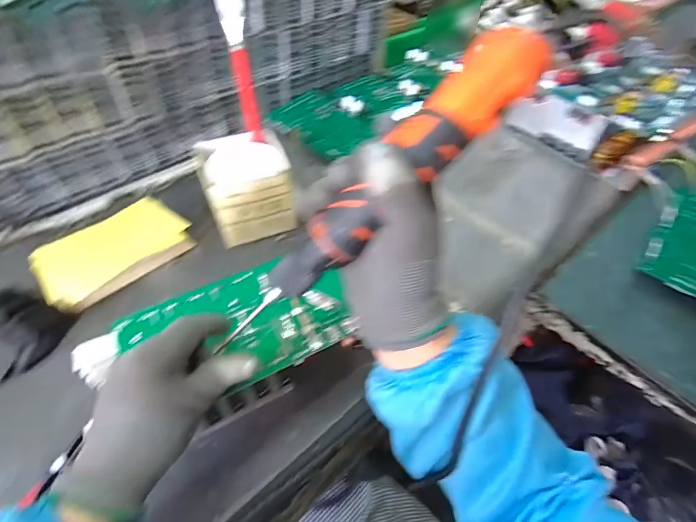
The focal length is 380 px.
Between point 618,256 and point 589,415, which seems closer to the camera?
point 618,256

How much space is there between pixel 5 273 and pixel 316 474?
469mm

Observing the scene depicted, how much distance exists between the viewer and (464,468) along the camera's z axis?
10.99 inches

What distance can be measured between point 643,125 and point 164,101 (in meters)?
0.801

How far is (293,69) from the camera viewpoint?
0.739m

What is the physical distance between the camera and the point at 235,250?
587 millimetres

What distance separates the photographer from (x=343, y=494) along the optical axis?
492mm

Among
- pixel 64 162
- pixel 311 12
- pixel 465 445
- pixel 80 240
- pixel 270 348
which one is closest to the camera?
pixel 465 445

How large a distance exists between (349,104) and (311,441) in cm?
61.6

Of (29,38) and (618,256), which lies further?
(618,256)

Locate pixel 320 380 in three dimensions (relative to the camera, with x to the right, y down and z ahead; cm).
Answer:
(-3.0, 13.2, 41.5)

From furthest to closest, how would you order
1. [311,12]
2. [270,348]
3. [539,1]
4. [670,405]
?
[539,1] > [311,12] > [670,405] > [270,348]

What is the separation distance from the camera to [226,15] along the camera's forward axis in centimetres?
44.3

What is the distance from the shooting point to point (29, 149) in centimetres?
53.9

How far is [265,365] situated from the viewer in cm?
34.5

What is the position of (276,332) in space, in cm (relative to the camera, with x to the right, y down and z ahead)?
(-6.9, 7.0, 36.6)

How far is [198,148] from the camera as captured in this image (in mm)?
519

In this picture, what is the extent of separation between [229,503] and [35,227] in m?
0.514

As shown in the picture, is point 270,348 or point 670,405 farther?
point 670,405

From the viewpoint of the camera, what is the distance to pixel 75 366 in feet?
1.144

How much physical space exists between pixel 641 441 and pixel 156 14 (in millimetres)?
1097

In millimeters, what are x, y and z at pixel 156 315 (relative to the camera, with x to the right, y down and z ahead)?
(-191, 54, 375)

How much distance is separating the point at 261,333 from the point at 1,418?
291 mm
